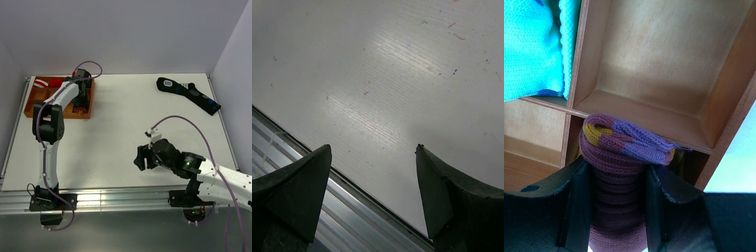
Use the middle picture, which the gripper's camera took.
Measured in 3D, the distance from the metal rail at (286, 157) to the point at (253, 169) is 2.9 inches.
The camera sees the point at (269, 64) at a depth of 12.6 inches.
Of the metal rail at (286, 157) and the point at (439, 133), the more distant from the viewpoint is the metal rail at (286, 157).
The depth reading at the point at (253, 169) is 13.2 inches.
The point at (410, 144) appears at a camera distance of 9.7 inches.
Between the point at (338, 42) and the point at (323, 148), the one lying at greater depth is the point at (338, 42).
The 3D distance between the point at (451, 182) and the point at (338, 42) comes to 9.9 inches.
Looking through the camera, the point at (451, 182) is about 3.2 inches away.
